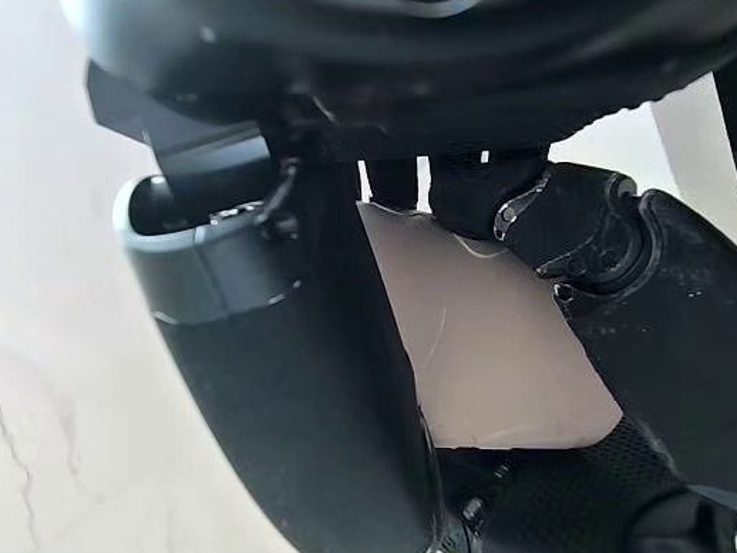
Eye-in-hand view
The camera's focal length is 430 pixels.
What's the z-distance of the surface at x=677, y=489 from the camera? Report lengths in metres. roughly 0.107 meters
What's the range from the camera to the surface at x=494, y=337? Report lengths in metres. roughly 0.117 meters
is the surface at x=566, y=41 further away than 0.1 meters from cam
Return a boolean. false
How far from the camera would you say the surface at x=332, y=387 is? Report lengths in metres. roughly 0.073 meters
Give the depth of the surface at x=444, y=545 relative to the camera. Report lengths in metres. roughly 0.134 meters
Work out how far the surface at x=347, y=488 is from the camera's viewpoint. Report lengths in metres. roughly 0.080 meters
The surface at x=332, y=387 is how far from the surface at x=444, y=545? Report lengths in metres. roughly 0.095 meters
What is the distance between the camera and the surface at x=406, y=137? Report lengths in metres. roughly 0.067 meters
